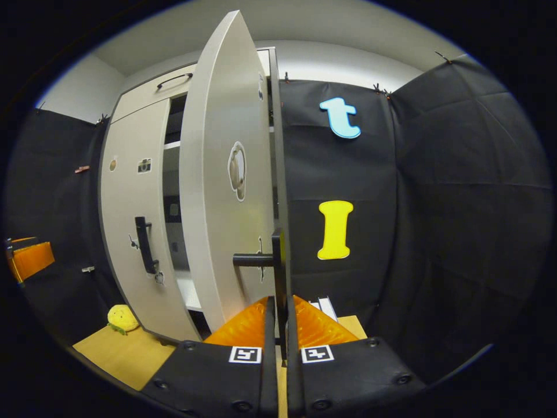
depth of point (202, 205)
10.2 cm
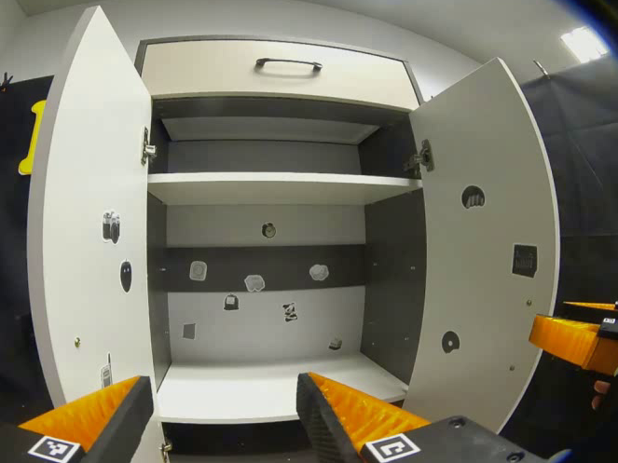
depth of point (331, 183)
51.2 cm
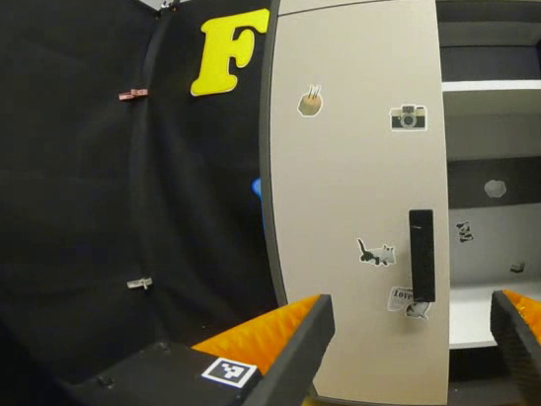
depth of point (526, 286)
50.9 cm
